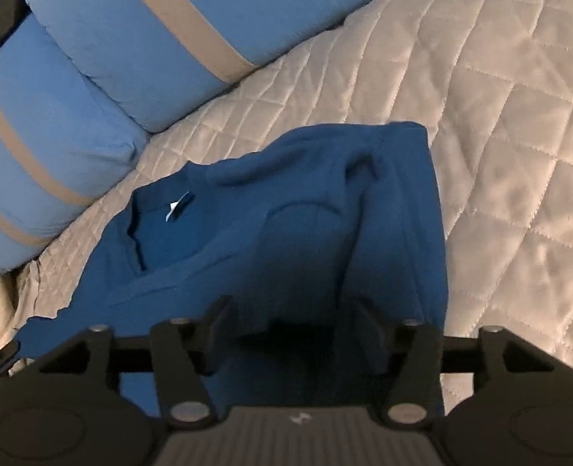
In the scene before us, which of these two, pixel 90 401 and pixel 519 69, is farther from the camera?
pixel 519 69

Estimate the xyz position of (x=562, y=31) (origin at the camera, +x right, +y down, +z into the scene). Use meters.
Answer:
(0.192, -0.139, 0.175)

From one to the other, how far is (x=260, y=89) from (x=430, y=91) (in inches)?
8.16

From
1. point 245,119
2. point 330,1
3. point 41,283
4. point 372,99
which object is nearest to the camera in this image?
point 372,99

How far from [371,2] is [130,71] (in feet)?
0.972

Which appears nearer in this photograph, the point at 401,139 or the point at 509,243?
the point at 509,243

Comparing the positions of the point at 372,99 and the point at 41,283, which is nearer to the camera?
the point at 372,99

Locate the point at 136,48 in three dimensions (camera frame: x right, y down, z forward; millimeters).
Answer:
(-180, -216, 374)

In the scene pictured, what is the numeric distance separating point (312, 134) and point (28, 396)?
24.9 centimetres

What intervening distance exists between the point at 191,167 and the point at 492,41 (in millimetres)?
299

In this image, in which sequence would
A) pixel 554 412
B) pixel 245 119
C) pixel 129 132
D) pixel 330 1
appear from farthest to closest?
pixel 129 132 → pixel 245 119 → pixel 330 1 → pixel 554 412

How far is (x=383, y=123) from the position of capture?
0.846 feet

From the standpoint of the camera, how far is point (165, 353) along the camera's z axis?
0.079 metres

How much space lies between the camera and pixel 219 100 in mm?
430

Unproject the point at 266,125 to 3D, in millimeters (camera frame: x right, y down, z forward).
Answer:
(-20, -106, 356)

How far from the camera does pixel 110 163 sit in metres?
0.494

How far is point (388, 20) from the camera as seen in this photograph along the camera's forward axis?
0.271 metres

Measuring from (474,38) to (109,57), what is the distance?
404mm

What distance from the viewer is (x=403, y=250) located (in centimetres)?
15.5

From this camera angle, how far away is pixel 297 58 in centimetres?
35.7

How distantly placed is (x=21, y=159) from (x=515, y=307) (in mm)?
655

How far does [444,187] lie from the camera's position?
20.8cm

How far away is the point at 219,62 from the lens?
0.384m
